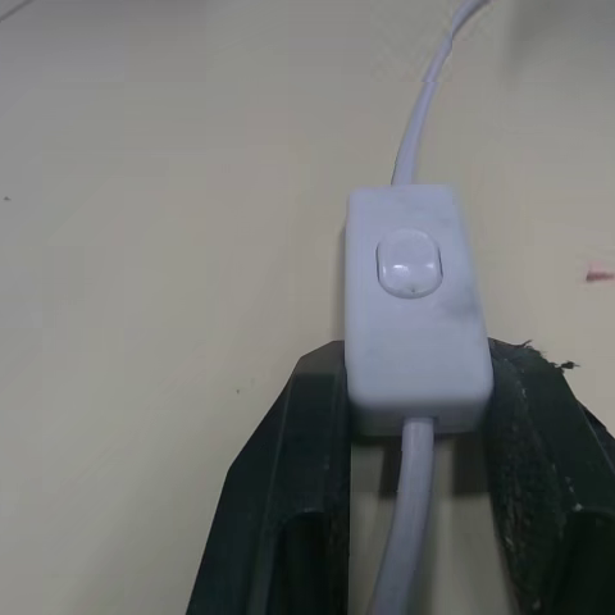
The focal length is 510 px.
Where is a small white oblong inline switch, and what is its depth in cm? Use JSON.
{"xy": [409, 256], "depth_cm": 9.1}
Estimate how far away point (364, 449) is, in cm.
9.3
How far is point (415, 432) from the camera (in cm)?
7.7
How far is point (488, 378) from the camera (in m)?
0.076
